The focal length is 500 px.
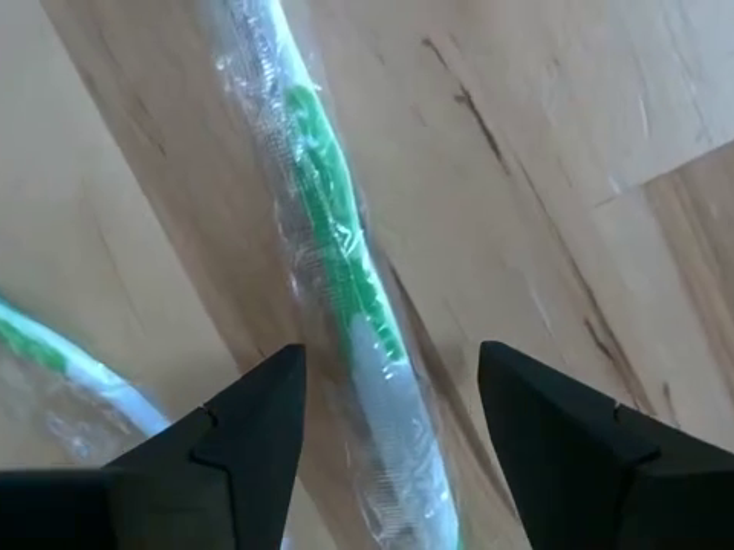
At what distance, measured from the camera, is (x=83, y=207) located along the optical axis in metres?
0.11

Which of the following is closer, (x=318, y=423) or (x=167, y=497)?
(x=167, y=497)

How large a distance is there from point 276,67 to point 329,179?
27 mm

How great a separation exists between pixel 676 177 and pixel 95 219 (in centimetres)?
13.0

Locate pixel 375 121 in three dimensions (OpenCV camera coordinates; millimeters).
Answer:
(2, -34, 109)

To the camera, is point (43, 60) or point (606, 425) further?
point (43, 60)

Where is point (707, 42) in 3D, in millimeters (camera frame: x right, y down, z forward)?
(71, -48, 104)

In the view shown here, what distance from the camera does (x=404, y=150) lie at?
109 mm

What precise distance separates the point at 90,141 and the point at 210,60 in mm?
34

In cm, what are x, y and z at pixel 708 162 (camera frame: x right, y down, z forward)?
(7.3, -2.4, 10.7)

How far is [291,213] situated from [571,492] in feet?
0.25

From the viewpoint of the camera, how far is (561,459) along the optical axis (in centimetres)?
7.3

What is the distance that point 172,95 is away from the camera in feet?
0.36

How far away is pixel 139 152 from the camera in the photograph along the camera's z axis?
11.1 cm

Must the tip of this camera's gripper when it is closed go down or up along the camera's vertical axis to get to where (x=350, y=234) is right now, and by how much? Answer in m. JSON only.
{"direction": "up", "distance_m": 0.027}

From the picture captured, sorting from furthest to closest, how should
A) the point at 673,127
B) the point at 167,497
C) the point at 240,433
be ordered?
the point at 673,127, the point at 240,433, the point at 167,497

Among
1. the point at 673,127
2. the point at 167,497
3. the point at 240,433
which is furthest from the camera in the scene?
the point at 673,127

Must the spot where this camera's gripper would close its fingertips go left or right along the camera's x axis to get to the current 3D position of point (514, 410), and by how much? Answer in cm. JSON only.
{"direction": "right", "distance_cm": 1.8}

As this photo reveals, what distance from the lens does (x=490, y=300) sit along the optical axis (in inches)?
4.42

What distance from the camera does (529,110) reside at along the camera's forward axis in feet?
0.35

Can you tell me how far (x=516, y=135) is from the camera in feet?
0.35

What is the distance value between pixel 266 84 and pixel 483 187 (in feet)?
0.17

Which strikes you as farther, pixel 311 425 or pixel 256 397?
pixel 311 425

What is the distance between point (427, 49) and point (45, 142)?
9.0 centimetres

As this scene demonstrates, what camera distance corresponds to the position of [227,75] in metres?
0.11

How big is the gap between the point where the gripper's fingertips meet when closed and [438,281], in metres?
0.02

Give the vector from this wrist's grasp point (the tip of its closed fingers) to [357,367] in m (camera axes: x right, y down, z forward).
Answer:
(-0.010, 0.003, 0.003)
